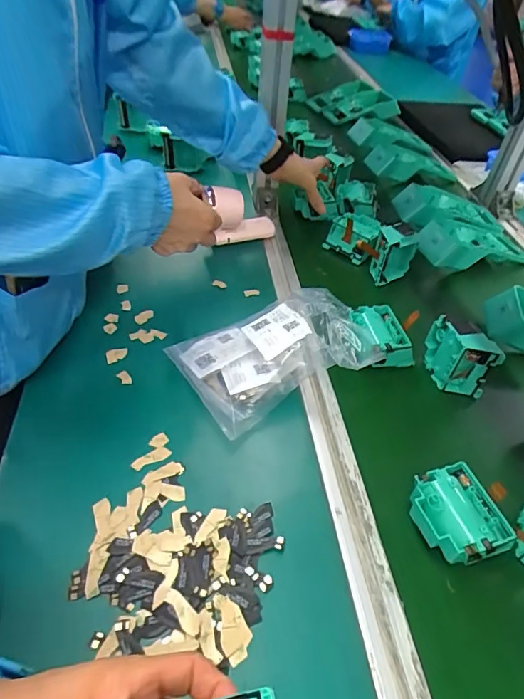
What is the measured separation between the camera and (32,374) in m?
0.501

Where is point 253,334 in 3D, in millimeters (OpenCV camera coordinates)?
(-10, -16, 509)

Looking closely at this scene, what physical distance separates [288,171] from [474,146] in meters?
0.896

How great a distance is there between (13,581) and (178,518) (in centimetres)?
13.4

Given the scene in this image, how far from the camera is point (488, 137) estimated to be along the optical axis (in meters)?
1.295

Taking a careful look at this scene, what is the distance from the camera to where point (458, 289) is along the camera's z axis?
2.271 feet

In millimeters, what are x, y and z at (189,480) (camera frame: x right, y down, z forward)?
(-69, 123, 430)

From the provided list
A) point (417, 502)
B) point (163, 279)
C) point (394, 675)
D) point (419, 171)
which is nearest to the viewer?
point (394, 675)

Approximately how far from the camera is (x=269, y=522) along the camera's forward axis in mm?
401

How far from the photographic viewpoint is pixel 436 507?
1.291ft

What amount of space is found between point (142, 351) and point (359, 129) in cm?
78.2

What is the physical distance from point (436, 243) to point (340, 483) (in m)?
0.440

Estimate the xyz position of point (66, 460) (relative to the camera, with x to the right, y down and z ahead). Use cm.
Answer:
(-19.0, 10.8, 44.2)

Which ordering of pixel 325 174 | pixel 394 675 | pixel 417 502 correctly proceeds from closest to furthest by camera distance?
1. pixel 394 675
2. pixel 417 502
3. pixel 325 174

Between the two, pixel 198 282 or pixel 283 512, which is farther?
pixel 198 282

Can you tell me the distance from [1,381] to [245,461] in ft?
0.895

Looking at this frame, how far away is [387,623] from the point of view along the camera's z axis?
0.351 m

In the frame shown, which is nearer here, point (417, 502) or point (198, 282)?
point (417, 502)

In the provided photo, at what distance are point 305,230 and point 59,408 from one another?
1.653 ft

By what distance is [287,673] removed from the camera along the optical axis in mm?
328

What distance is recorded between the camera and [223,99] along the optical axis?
0.631 m

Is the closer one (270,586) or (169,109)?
(270,586)

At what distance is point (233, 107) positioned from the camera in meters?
0.618
